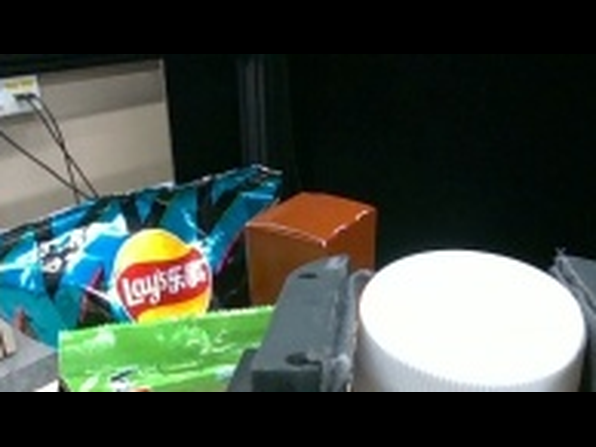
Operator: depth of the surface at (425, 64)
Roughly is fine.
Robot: About 4 feet
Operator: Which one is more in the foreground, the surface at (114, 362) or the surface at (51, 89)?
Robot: The surface at (114, 362)
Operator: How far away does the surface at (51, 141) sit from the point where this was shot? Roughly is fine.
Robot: About 5 feet
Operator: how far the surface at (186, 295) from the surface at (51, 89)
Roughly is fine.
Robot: About 5 feet
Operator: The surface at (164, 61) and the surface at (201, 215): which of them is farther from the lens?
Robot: The surface at (164, 61)
